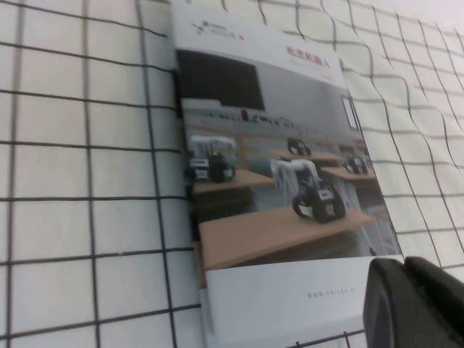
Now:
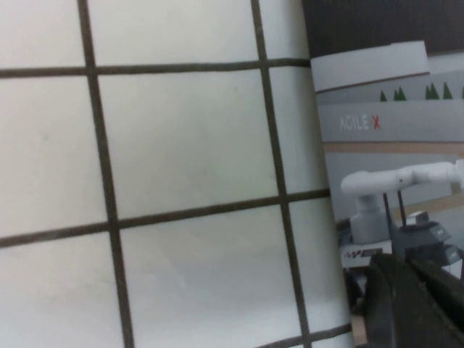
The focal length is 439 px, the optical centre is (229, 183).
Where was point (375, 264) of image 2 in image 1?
on the gripper
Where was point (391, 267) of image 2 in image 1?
on the gripper
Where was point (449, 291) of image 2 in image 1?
on the gripper
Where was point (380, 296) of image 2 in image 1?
on the gripper
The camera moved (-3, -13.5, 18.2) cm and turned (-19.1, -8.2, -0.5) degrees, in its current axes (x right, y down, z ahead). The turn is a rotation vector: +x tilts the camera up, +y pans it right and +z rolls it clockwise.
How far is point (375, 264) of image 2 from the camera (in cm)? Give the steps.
Match in image 1: it moves with the camera, so can't triangulate
Depth by eye ~ 10.9 cm
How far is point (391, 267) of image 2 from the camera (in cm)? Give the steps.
Match in image 1: it moves with the camera, so can't triangulate
Depth by eye ~ 10.5 cm
